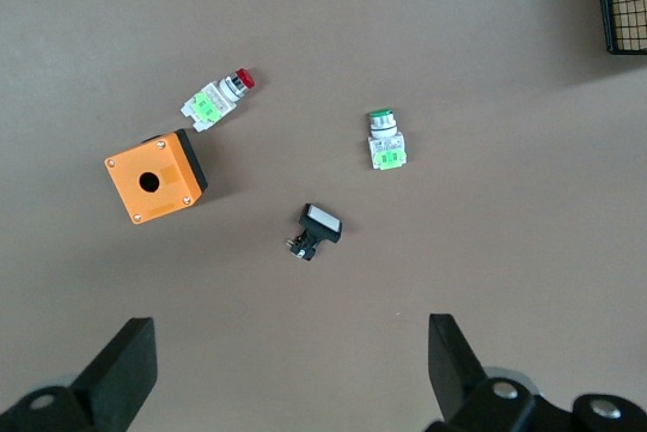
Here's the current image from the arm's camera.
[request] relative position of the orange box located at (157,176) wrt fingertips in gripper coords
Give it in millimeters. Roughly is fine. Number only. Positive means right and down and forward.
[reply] [-168, -6, 330]
